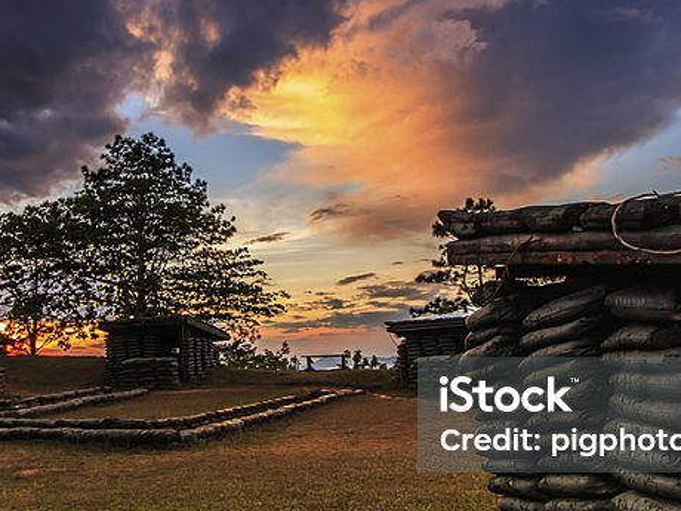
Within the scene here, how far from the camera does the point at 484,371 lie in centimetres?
600

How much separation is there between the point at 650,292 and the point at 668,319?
23cm

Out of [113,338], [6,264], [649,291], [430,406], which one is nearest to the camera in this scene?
[649,291]

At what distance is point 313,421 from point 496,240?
38.6 feet

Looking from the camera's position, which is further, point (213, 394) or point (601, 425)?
point (213, 394)

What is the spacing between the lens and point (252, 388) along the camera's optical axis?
25987mm

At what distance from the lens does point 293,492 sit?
8.02m

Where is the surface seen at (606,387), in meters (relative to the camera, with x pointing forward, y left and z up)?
(5.39, -2.05, -1.04)

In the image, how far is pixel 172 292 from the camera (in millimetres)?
37816

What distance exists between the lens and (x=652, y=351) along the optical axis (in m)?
5.04

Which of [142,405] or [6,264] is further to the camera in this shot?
[6,264]

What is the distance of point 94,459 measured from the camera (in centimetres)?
1096

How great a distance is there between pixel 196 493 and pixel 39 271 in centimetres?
3487

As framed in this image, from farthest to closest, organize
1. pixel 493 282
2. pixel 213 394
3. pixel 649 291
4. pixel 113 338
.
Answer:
pixel 113 338 > pixel 213 394 > pixel 493 282 > pixel 649 291

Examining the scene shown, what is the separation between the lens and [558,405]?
5.51 metres

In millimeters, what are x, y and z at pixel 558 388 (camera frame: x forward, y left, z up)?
(5518, -1734, -1090)

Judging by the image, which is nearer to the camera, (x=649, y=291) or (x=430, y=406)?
(x=649, y=291)

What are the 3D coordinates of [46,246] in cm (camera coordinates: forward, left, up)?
(3750, 1805, 49)

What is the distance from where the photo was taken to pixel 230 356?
4281 centimetres

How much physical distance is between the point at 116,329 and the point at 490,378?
26927 millimetres

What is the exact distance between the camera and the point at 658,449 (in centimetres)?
485

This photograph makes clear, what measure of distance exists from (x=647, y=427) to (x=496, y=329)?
1.54m

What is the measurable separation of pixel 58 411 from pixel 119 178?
22175 millimetres
